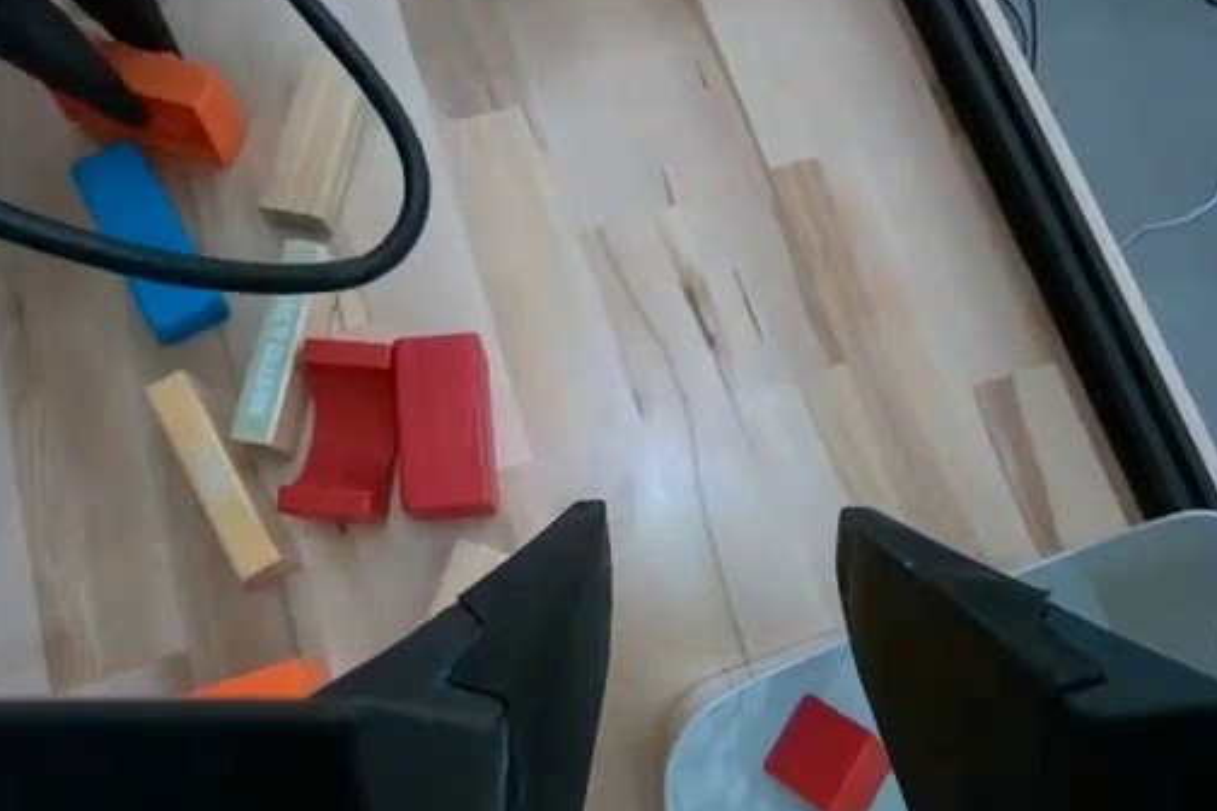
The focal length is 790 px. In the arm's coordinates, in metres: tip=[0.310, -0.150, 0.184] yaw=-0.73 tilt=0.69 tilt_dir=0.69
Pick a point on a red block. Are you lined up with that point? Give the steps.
Red block: pixel (824, 761)
Spot straight below the gripper: (625, 613)
Gap right in the image ~ 0.068 m
Gap up in the image ~ -0.049 m
Image right, in the arm's axes = (cos(yaw), sin(yaw)) = (cos(-0.73), sin(-0.73)) = (0.745, -0.667)
Image up, in the arm's axes = (-sin(yaw), cos(yaw)) = (0.667, 0.745)
Move = gap right * image right + gap up * image up = 0.068 * (0.745, -0.667) + (-0.049) * (0.667, 0.745) = (0.018, -0.082) m
Target = tip + move = (0.310, -0.150) + (0.018, -0.082) = (0.328, -0.232) m
Length of the move = sqrt(0.018**2 + (-0.082)**2) = 0.084 m
Lined up (within 0.02 m)? 0.084 >= 0.02, so no
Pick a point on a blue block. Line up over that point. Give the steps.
Blue block: pixel (121, 191)
Spot straight below the gripper: (625, 613)
Gap right in the image ~ -0.195 m
Gap up in the image ~ 0.152 m
Image right, in the arm's axes = (cos(yaw), sin(yaw)) = (cos(-0.73), sin(-0.73)) = (0.745, -0.667)
Image up, in the arm's axes = (-sin(yaw), cos(yaw)) = (0.667, 0.745)
Move = gap right * image right + gap up * image up = -0.195 * (0.745, -0.667) + 0.152 * (0.667, 0.745) = (-0.044, 0.243) m
Target = tip + move = (0.310, -0.150) + (-0.044, 0.243) = (0.266, 0.093) m
Length of the move = sqrt((-0.044)**2 + 0.243**2) = 0.247 m
Lined up already (within 0.02 m)? 0.247 >= 0.02, so no
